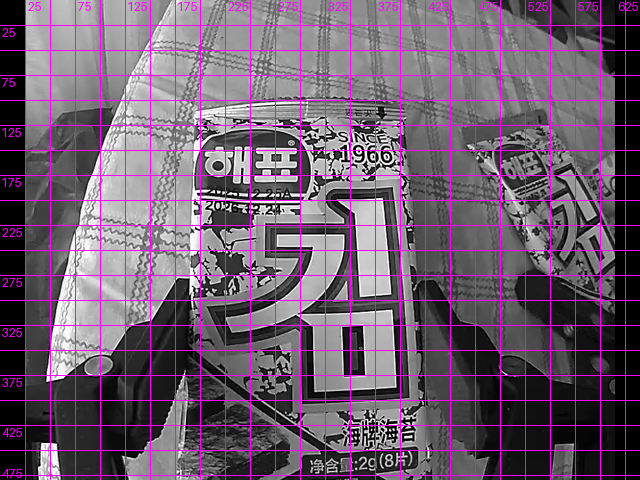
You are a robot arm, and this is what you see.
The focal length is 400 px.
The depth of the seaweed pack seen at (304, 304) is eleven centimetres.
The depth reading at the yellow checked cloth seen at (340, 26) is twenty centimetres.
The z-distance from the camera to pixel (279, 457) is ten centimetres.
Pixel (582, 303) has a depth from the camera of thirteen centimetres.
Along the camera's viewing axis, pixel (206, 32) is seventeen centimetres out.
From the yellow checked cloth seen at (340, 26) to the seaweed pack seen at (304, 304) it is sixteen centimetres.
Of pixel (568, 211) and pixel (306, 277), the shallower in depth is pixel (306, 277).
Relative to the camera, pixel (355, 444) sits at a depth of ten centimetres.
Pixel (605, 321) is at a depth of twelve centimetres.
